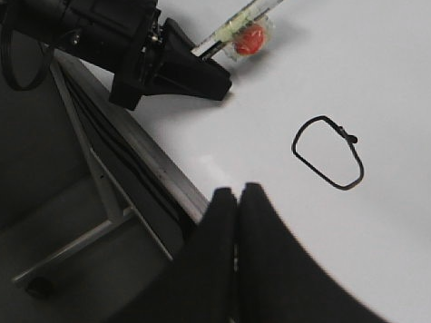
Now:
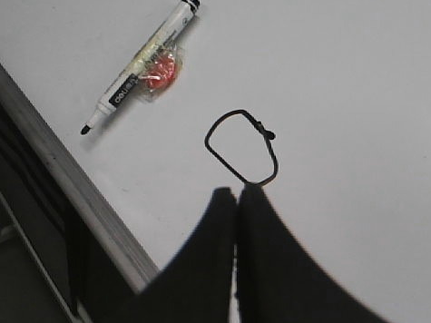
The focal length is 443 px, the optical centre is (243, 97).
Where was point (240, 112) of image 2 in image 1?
[322, 118]
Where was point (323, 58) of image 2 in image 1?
[399, 58]
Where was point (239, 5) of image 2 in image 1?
[310, 12]
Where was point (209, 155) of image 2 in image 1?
[296, 160]
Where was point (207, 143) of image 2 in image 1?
[294, 149]
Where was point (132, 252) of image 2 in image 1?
hidden
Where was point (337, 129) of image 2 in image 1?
[419, 129]
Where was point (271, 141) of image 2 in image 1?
[354, 145]
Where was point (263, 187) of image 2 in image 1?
[351, 189]
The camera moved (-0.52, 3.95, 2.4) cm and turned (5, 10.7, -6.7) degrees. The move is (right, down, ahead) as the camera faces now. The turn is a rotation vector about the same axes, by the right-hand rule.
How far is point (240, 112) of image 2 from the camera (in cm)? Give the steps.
In image 1: (322, 118)
Lens distortion: small
With the camera's turn undone = (322, 118) rotated by (-5, -10.7, 6.7) degrees = (234, 161)
Disparity in y = 161 - 112 = 49 px
Pixels from centre = 161 - 97 = 64 px
Depth = (focal length * move down - pixels from centre * move ahead) / disparity = (443 * 3.95 - 64 * 2.4) / 49 = (1749.85 - 153.6) / 49 = 1596.25 / 49 = 32.6 cm
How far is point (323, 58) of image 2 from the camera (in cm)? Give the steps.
In image 1: (399, 58)
Lens distortion: small
With the camera's turn undone = (399, 58) rotated by (-5, -10.7, 6.7) degrees = (312, 111)
Disparity in y = 111 - 58 = 53 px
Pixels from centre = 111 - 97 = 14 px
Depth = (focal length * move down - pixels from centre * move ahead) / disparity = (443 * 3.95 - 14 * 2.4) / 53 = (1749.85 - 33.6) / 53 = 1716.25 / 53 = 32.4 cm
